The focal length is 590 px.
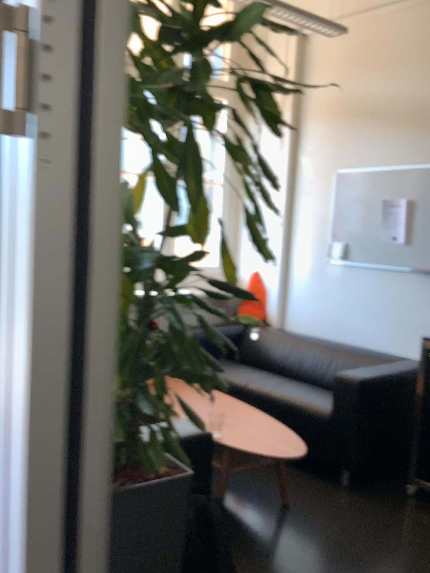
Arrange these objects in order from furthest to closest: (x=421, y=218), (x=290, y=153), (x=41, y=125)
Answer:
1. (x=290, y=153)
2. (x=421, y=218)
3. (x=41, y=125)

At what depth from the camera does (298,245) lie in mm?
4818

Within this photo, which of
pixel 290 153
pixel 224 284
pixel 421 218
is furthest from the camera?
pixel 290 153

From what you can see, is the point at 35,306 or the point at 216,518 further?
the point at 216,518

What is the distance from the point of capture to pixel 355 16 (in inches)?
167

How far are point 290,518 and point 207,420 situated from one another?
644mm

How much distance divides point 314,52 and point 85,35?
433cm

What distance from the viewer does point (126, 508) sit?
5.05 feet

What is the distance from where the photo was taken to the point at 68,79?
59 centimetres

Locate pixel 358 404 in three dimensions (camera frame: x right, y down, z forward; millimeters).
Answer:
(802, 661, 3297)

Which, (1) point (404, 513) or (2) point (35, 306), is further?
(1) point (404, 513)

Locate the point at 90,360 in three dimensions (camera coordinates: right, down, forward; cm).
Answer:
(-13, 8, 63)

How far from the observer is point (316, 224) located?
462cm

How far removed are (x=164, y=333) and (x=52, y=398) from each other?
0.83 metres

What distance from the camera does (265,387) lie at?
3.72 meters

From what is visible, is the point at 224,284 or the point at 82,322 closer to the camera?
the point at 82,322

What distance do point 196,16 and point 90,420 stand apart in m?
1.18

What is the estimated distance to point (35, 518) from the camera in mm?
622

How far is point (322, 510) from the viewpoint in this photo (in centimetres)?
305

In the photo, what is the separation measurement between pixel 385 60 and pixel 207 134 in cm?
295

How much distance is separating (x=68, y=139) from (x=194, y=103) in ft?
2.91

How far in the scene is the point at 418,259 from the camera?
153 inches

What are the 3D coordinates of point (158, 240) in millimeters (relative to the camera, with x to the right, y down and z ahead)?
(-166, -136, 1751)
